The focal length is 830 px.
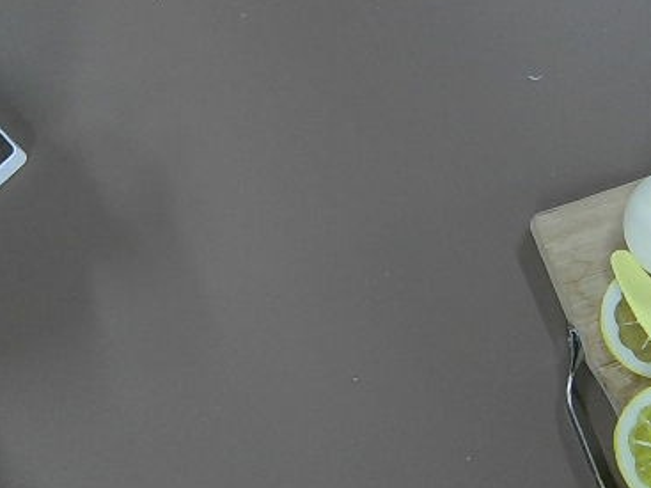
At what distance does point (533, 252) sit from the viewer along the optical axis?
0.45 meters

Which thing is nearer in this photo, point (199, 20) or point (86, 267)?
point (86, 267)

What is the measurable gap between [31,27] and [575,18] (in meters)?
0.33

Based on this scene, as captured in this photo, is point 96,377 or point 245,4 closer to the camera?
point 96,377

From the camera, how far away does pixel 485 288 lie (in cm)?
44.3

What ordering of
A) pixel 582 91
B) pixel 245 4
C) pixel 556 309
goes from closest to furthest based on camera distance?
pixel 556 309 < pixel 582 91 < pixel 245 4

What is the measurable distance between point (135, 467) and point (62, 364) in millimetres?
68

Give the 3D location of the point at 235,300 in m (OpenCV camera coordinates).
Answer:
(-0.049, 0.030, 0.454)

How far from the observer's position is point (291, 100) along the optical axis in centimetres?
48.1

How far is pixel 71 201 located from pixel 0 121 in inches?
2.74

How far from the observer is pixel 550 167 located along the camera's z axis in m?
0.46

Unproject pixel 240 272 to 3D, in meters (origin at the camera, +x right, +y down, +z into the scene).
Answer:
(-0.046, 0.015, 0.458)

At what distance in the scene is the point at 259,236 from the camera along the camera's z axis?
46.2 cm

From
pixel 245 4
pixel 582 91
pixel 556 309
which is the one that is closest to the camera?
pixel 556 309

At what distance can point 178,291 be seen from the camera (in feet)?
1.51

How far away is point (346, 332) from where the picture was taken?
0.44 m

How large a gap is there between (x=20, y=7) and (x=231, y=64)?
0.461 ft

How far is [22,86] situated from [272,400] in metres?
0.24

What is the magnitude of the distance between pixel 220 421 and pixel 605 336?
0.661ft

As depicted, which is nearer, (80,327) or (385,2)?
(80,327)

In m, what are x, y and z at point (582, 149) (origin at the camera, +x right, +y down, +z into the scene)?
(0.145, -0.053, 0.457)

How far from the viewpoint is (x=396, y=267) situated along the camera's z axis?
0.45m

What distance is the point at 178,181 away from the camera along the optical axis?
475mm
